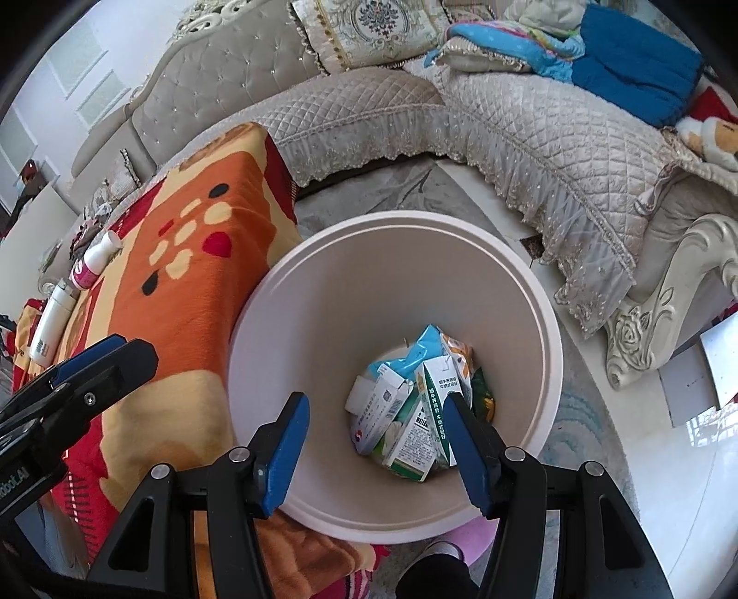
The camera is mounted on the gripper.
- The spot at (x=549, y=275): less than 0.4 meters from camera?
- no
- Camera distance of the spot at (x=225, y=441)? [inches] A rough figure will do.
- approximately 6 inches
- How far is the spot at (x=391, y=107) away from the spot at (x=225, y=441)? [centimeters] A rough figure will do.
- approximately 114 centimeters
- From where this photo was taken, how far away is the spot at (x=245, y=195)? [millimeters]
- approximately 284 millimeters
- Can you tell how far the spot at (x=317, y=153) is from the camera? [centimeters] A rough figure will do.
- approximately 95 centimeters
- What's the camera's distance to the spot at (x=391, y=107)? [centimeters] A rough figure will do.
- approximately 83 centimeters
